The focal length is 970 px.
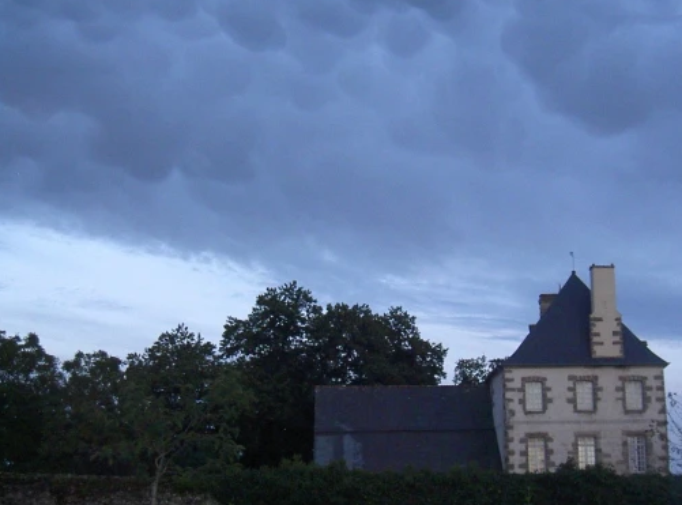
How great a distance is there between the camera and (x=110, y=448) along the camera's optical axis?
13.2 metres

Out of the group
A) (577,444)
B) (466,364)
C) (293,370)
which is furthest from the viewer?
(466,364)

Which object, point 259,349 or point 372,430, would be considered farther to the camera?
point 259,349

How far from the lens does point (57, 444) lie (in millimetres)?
38406

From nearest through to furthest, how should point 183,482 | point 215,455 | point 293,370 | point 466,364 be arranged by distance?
point 183,482, point 215,455, point 293,370, point 466,364

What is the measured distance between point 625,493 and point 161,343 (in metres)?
21.0

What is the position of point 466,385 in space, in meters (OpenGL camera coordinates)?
(5.13, -5.48, -39.68)

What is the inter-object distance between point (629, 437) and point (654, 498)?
13149mm

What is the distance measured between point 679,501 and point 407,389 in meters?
15.9

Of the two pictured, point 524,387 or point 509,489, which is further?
point 524,387

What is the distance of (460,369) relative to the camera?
2125 inches

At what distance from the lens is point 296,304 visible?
4702 centimetres

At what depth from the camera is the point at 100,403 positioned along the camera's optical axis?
3959cm

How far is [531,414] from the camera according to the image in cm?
3598

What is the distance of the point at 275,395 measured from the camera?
43780 mm

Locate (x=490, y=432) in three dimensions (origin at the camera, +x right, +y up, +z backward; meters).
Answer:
(5.79, -6.95, -37.40)

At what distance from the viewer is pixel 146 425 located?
11.0 metres

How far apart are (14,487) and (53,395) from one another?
20.3 m

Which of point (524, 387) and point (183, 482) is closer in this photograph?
point (183, 482)

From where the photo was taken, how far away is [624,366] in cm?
3649

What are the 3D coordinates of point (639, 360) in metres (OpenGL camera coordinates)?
(11.28, -4.08, -36.68)

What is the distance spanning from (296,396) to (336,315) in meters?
4.35

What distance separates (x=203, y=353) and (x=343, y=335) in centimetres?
2028
